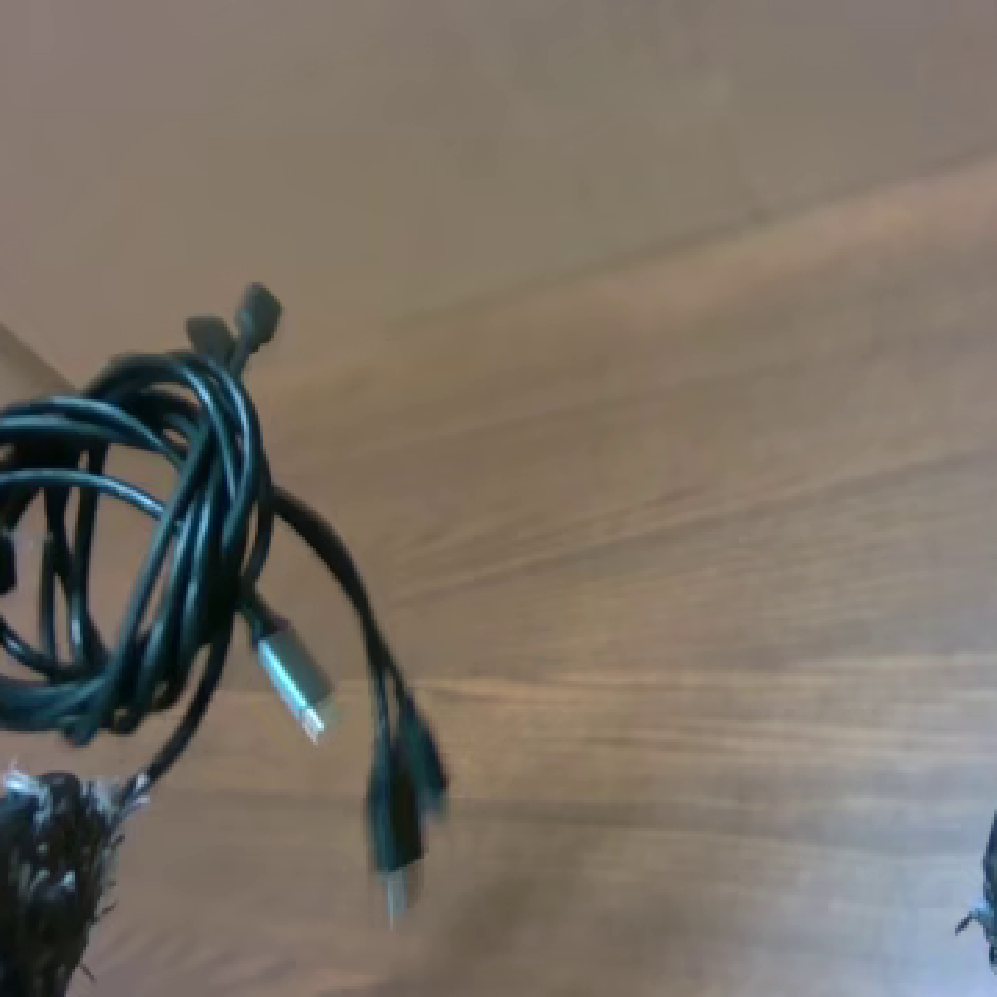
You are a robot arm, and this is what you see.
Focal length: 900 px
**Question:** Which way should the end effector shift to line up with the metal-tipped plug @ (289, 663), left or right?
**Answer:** Left

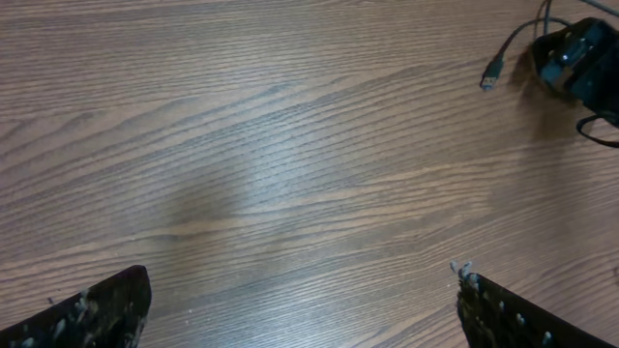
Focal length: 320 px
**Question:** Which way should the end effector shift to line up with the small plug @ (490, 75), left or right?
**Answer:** Right

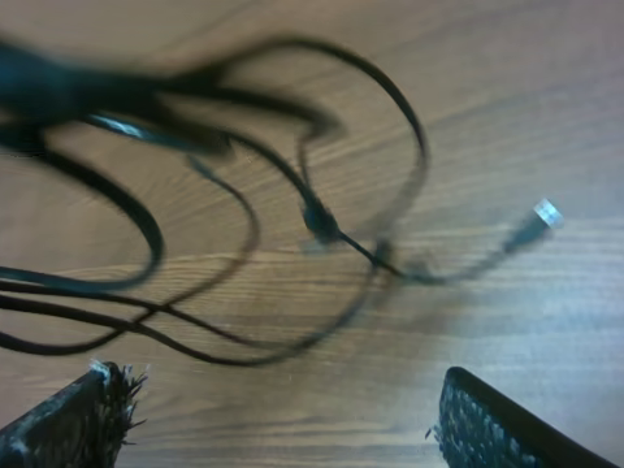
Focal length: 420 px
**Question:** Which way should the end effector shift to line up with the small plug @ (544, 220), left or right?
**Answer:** Right

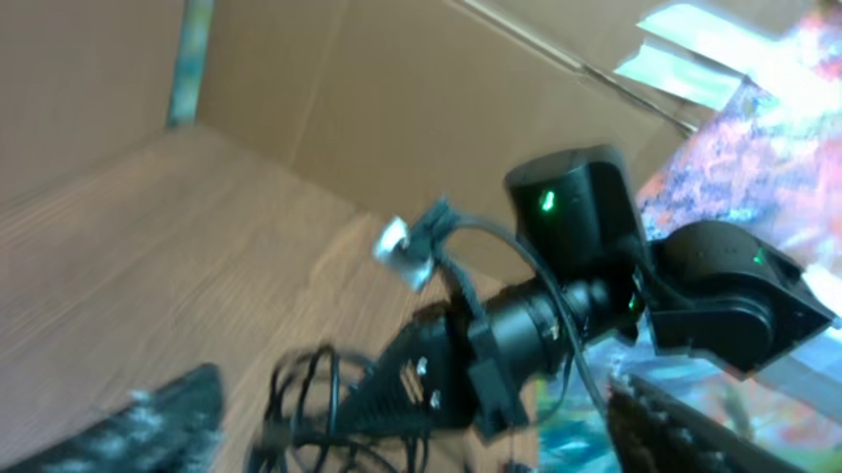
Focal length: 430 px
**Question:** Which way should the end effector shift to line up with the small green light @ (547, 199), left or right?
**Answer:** Right

